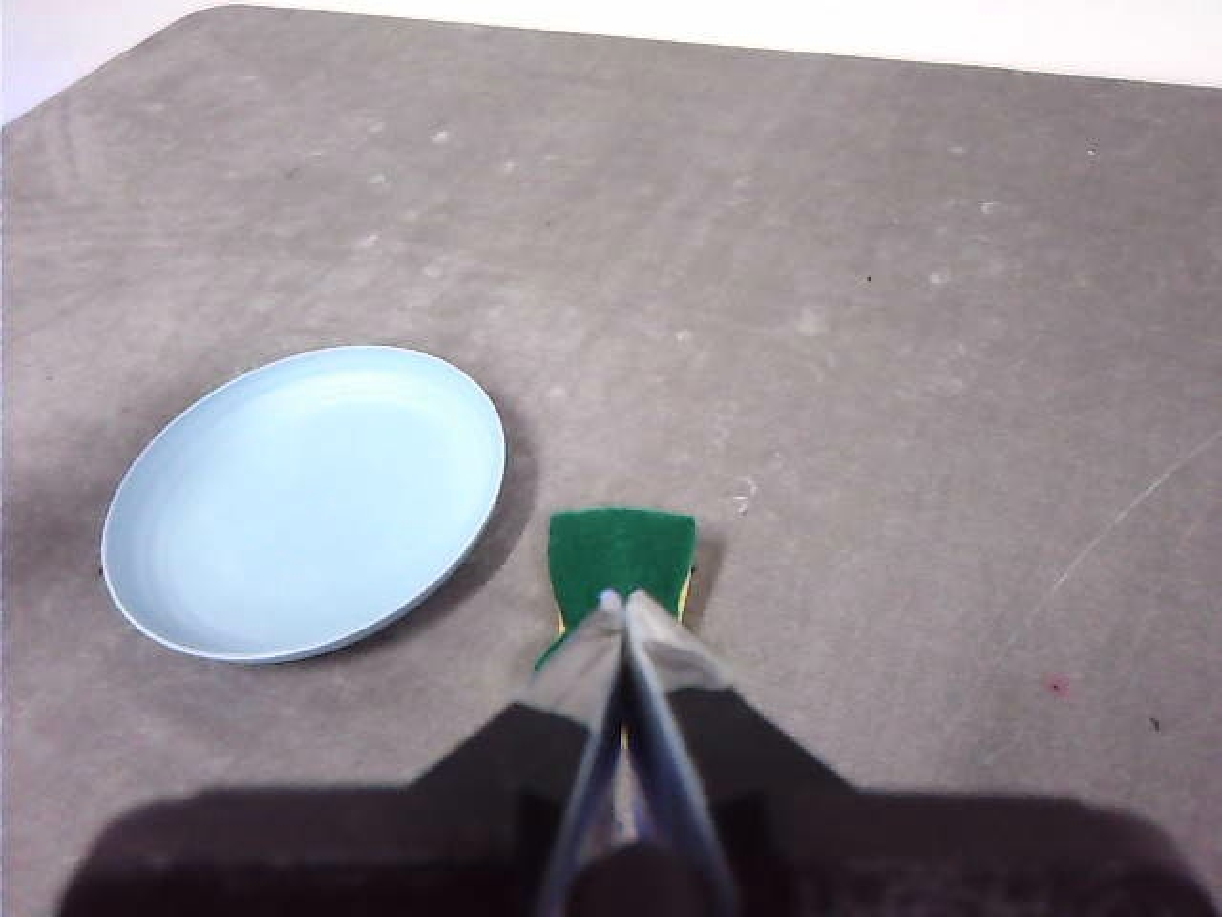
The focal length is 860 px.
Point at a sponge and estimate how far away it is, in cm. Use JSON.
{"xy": [621, 549], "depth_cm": 37.6}
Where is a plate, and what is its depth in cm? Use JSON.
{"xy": [316, 495], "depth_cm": 45.1}
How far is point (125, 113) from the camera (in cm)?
78.4
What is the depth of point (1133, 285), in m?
0.504
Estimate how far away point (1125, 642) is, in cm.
36.1
